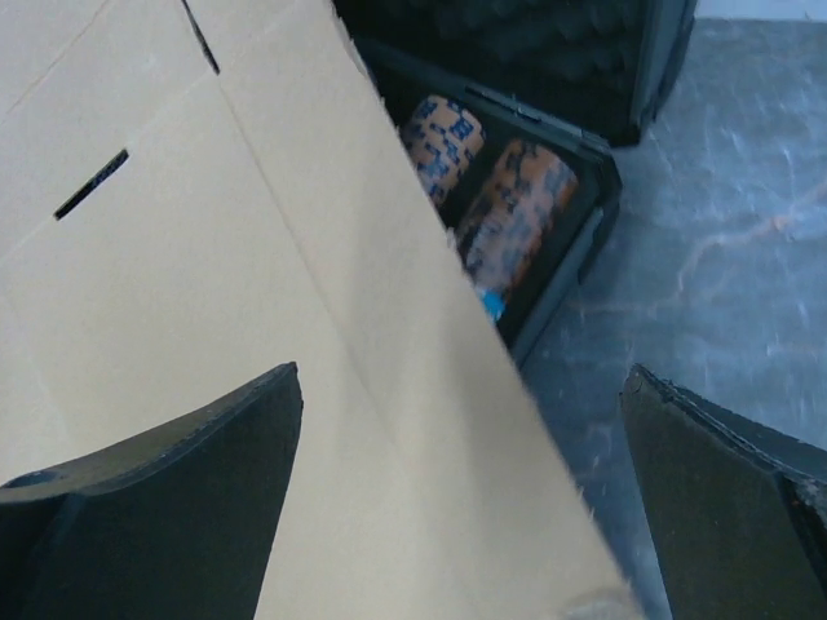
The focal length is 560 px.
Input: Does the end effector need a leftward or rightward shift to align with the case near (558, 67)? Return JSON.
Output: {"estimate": "right"}
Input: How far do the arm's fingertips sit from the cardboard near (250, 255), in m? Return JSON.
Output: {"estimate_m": 0.127}
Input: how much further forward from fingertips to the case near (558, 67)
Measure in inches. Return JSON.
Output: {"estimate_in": 6.5}
